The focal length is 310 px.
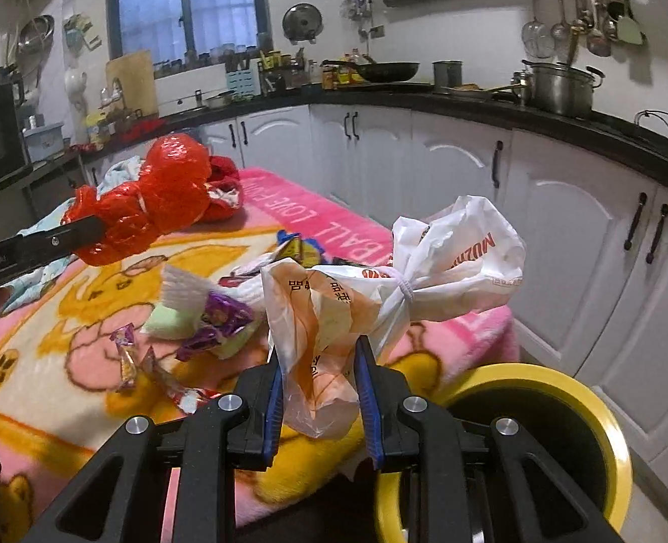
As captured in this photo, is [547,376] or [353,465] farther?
[547,376]

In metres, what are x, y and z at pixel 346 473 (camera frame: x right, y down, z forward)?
(0.012, 0.169, 0.217)

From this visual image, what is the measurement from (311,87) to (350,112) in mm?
686

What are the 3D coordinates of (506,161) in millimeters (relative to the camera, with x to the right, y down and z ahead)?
(438, -274, 657)

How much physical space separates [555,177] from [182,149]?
0.719 metres

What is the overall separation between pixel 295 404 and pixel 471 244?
124mm

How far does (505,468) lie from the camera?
53 mm

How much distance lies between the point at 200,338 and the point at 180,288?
0.154ft

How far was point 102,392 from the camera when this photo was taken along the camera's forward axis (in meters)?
0.231

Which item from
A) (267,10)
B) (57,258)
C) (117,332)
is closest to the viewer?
(57,258)

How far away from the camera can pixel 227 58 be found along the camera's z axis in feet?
5.380

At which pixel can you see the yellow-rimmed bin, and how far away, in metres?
[570, 391], 0.247 metres

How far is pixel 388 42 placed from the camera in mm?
1483

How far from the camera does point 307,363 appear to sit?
4.31 inches

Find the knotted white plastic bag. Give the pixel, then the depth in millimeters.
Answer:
(374, 295), 121 millimeters

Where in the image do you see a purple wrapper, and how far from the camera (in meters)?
(219,320), 0.251 meters

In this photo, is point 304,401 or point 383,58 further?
point 383,58

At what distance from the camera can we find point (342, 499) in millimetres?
214

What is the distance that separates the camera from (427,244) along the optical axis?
15.0 centimetres

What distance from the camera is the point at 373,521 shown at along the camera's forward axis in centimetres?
20.0
